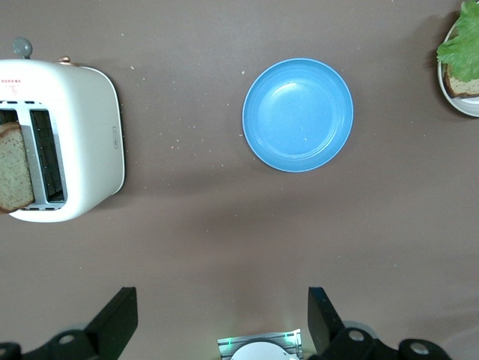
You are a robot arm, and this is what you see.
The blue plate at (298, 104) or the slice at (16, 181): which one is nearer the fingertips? slice
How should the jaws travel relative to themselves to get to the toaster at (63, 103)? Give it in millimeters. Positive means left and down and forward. 220, -147, 221
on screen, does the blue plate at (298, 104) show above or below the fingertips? above
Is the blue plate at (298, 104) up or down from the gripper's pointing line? up
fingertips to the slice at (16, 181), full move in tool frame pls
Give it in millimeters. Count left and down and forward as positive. 285, -45, 215
